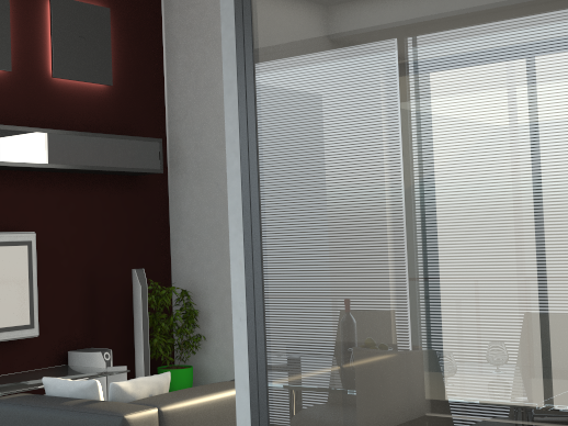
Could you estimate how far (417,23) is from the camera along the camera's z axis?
2.43 m

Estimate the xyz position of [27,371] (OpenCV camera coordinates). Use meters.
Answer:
(-1.96, 1.22, 7.35)

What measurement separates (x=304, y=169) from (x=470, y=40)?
56 centimetres

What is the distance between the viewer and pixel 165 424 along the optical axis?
424 centimetres

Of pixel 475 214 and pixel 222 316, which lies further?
pixel 222 316

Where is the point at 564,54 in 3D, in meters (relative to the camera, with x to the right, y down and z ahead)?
(0.63, -0.36, 2.23)

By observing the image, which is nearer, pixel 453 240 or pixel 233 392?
pixel 453 240

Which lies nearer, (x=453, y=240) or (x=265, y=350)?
(x=453, y=240)

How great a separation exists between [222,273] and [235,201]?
19.2ft

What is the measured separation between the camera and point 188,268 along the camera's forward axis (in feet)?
28.9

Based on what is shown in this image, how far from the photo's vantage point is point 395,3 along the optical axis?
8.09 ft

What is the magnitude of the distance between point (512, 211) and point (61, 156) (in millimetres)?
5662

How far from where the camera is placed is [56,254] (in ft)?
25.5

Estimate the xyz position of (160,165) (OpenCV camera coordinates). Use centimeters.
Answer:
(-107, -42, 841)

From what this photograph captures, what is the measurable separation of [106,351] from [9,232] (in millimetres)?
1228

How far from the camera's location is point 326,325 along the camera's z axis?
8.48ft

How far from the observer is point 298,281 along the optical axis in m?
2.63

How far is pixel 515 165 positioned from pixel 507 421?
1.94ft

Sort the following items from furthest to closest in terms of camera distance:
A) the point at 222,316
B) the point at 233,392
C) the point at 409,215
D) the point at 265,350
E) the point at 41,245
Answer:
the point at 222,316
the point at 41,245
the point at 233,392
the point at 265,350
the point at 409,215

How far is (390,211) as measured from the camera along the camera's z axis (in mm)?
2476

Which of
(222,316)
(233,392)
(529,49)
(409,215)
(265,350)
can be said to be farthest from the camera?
(222,316)

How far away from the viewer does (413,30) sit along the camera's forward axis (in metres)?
2.44

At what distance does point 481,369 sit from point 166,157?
22.4 feet
